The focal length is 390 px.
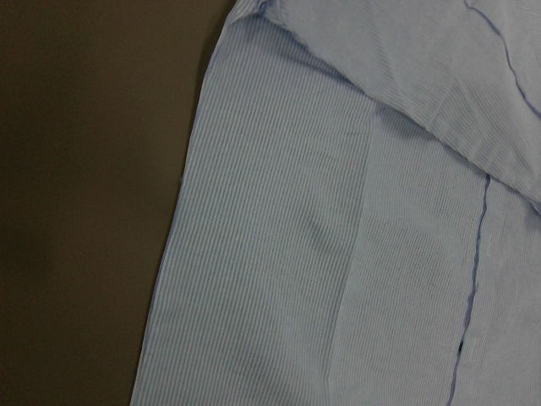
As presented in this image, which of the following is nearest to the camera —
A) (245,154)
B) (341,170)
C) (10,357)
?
(10,357)

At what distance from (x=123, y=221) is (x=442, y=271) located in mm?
249

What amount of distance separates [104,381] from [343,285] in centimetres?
16.4

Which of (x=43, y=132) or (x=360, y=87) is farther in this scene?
(x=360, y=87)

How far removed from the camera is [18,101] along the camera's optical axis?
20.4 centimetres

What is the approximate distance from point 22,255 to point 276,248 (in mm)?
146

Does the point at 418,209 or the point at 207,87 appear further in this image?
the point at 418,209

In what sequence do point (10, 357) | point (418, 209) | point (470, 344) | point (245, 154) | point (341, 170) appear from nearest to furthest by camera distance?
1. point (10, 357)
2. point (245, 154)
3. point (341, 170)
4. point (418, 209)
5. point (470, 344)

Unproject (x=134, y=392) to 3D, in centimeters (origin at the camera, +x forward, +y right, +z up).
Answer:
(22.7, -7.9, -10.8)

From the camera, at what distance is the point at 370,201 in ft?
0.961

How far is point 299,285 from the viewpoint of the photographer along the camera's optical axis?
27.0cm

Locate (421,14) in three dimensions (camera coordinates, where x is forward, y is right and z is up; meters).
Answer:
(0.313, 0.120, 0.152)

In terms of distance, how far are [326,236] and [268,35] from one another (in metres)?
0.142

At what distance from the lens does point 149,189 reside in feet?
0.758

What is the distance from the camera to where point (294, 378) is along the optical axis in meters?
0.265

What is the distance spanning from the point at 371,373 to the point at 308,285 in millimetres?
87

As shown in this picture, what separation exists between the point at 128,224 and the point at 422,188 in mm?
223

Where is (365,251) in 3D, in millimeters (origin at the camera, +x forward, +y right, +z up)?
(290, 70, -34)

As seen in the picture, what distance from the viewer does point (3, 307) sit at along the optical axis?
201 millimetres

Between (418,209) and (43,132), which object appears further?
(418,209)

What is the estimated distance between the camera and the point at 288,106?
0.266 m

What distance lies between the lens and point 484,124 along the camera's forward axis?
1.099 feet

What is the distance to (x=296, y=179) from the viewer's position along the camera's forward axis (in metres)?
0.268
